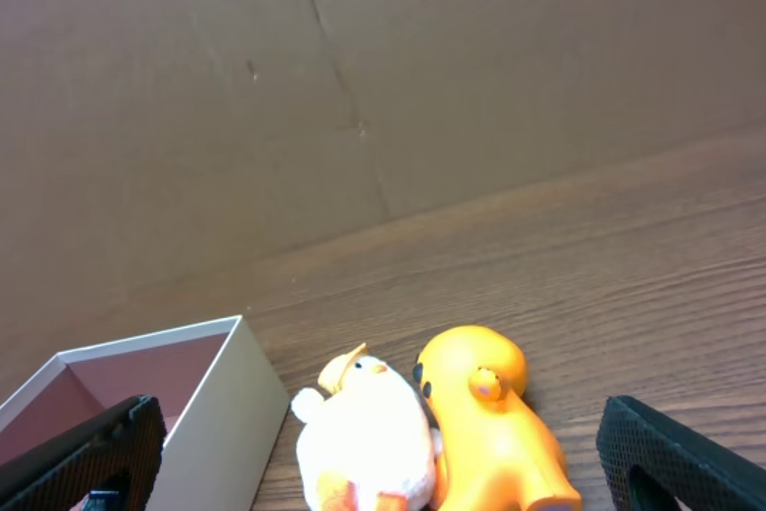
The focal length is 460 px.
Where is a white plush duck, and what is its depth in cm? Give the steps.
Pixel: (365, 442)
Edges: (299, 437), (426, 422)
Apparent size = sqrt((426 - 299)**2 + (437 - 422)**2) = 128 px
Actual size ~ 7.3 cm
Distance from the camera = focal length * actual size / apparent size = 460 * 7.3 / 128 = 26.2 cm
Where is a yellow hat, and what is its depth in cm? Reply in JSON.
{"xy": [332, 374], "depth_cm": 32.4}
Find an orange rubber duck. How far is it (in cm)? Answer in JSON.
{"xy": [502, 467], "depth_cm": 20.3}
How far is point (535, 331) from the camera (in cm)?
35.9
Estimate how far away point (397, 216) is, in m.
0.633
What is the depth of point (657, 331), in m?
0.318
